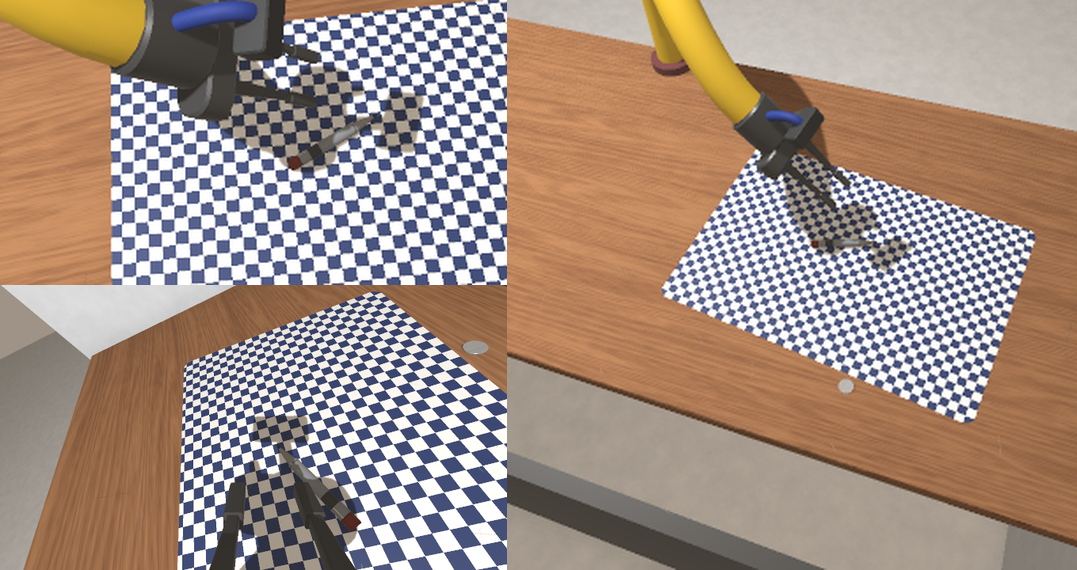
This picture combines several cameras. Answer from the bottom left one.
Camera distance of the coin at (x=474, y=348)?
Around 23.9 centimetres.
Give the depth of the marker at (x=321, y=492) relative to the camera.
Around 19.6 centimetres.
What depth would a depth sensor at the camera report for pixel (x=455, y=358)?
Around 24.1 centimetres.
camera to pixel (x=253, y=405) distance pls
Around 29.4 centimetres.
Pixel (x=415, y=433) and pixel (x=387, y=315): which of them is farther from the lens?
Pixel (x=387, y=315).
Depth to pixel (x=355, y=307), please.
Around 34.0 centimetres.
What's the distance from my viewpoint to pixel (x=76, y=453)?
Around 35.3 centimetres.
